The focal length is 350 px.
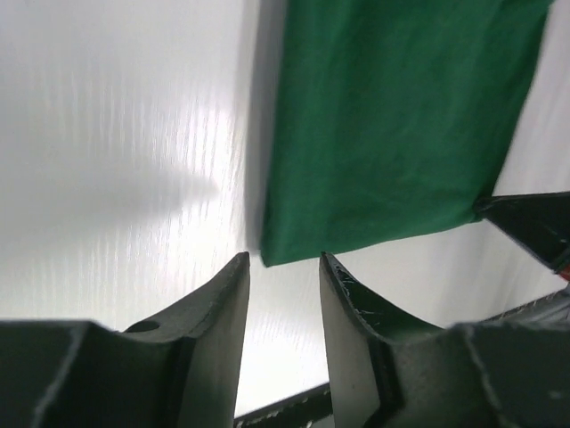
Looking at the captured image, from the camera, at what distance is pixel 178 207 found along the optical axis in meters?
0.171

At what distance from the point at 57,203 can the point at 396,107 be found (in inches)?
7.79

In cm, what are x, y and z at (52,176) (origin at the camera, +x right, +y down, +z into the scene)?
(-9.2, -1.4, 13.7)

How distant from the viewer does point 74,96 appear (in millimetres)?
133

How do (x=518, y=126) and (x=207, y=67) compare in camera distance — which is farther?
(x=518, y=126)

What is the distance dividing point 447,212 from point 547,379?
29.7 centimetres

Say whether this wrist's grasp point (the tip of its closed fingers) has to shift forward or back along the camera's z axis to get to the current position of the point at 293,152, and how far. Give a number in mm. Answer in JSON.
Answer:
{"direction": "forward", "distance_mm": 43}

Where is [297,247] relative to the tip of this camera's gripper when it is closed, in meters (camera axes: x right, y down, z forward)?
(0.009, 0.004, 0.068)

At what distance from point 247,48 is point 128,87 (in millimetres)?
57

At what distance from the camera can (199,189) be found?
6.84 inches

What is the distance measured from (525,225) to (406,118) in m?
0.161

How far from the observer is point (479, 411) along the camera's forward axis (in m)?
0.032

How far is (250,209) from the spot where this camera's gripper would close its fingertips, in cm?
5.3

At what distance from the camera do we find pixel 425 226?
0.293 m

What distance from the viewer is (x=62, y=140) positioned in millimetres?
135

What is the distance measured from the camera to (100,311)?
0.542 ft

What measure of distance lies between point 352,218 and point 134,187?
14.1cm

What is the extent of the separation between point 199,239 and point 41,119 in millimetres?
85

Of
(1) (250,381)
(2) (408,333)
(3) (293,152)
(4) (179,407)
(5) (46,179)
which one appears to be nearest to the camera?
(2) (408,333)

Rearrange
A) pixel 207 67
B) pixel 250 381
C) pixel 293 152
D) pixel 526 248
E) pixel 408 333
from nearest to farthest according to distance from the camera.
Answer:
pixel 408 333 < pixel 207 67 < pixel 293 152 < pixel 250 381 < pixel 526 248

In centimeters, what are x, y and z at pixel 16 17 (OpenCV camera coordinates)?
(-9.0, -6.5, 11.7)

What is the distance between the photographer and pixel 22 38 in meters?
0.119

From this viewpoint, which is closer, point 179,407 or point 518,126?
point 179,407

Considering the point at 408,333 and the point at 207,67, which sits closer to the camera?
the point at 408,333

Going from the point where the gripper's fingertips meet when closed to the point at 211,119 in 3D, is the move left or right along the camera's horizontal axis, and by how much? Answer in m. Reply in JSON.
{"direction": "left", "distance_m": 0.033}

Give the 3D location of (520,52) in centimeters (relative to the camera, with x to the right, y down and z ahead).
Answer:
(20.0, -13.6, 29.2)

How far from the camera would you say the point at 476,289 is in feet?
1.343
